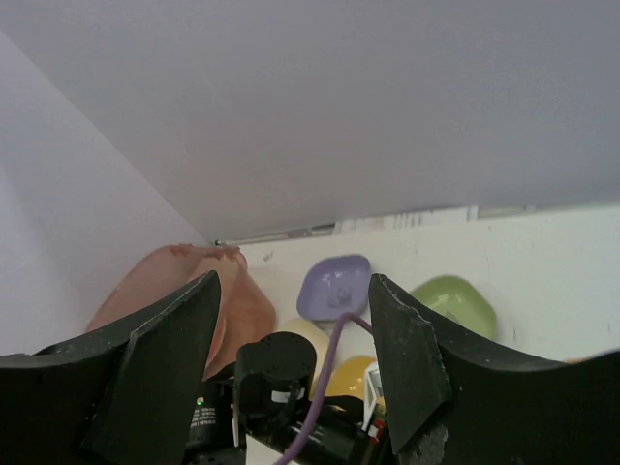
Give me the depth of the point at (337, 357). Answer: about 0.638 meters
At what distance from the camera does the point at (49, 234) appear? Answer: about 0.831 meters
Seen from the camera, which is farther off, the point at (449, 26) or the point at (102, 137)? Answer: the point at (102, 137)
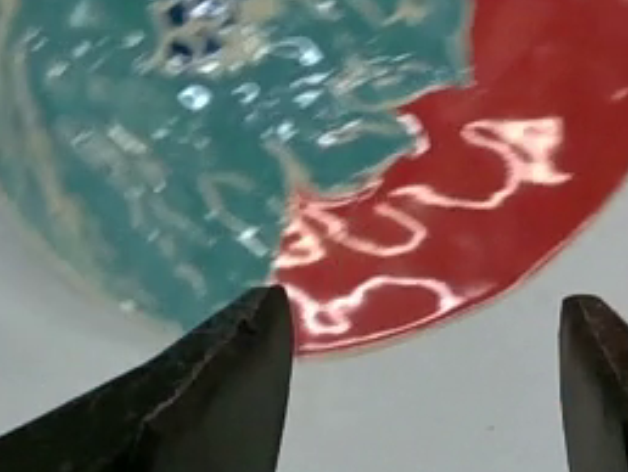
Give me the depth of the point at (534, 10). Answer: about 0.267 meters
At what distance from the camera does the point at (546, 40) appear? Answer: about 0.271 meters
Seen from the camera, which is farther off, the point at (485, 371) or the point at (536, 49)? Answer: the point at (485, 371)
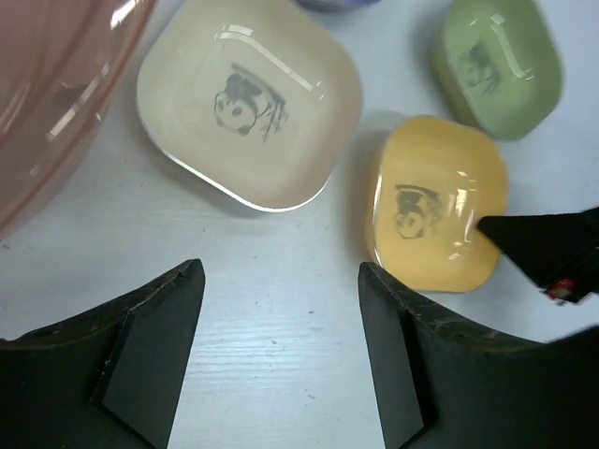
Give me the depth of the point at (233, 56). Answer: about 0.279 meters
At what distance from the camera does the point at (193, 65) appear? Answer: about 0.258 meters
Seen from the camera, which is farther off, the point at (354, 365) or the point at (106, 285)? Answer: the point at (354, 365)
